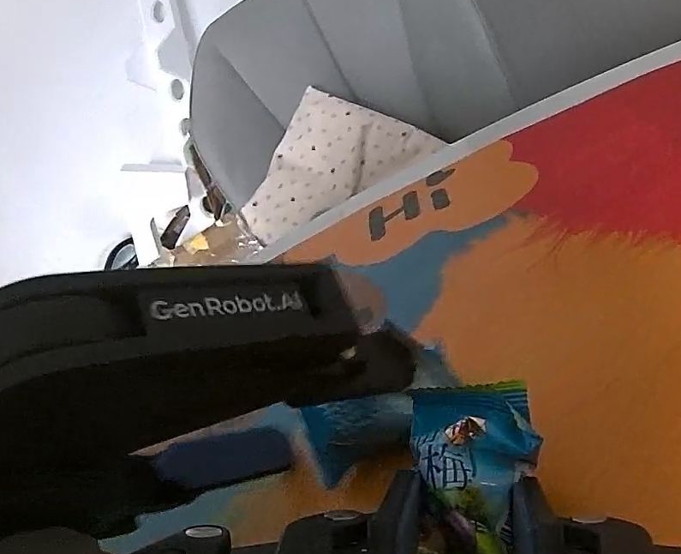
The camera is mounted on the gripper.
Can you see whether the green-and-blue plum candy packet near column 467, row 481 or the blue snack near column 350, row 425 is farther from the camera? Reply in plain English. The blue snack, I'd say.
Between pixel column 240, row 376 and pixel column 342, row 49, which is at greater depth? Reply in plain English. Pixel column 342, row 49 is the farther one.
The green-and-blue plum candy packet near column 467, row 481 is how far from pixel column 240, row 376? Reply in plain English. My estimate is 5.2 centimeters.
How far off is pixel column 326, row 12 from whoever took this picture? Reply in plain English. Roughly 92.3 centimeters.
